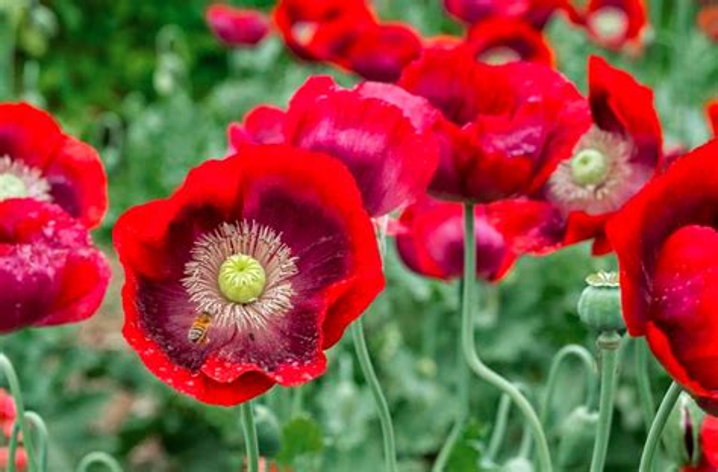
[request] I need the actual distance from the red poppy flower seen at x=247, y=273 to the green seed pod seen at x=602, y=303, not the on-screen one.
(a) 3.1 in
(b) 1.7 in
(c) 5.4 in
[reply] (c) 5.4 in
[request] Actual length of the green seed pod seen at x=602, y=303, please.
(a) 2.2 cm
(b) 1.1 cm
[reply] (a) 2.2 cm
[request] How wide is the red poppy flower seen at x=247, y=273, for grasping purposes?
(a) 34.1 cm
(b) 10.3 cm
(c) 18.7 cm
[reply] (b) 10.3 cm
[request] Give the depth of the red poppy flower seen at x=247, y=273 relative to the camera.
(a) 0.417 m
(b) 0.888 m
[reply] (b) 0.888 m
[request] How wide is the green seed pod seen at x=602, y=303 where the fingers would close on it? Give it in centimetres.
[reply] 1.6 cm.
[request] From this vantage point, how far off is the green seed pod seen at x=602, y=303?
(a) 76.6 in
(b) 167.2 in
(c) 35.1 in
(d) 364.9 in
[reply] (c) 35.1 in
